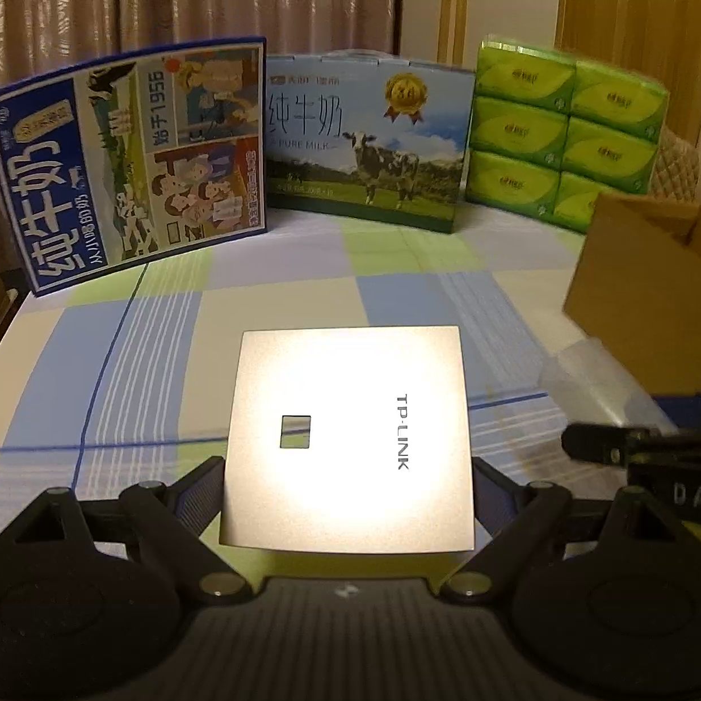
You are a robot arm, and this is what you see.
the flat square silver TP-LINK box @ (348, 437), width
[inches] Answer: 3 in wide.
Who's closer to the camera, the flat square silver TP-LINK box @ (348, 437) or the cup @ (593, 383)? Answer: Looks like the flat square silver TP-LINK box.
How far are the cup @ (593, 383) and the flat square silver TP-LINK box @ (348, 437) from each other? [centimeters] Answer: 13 cm or so.
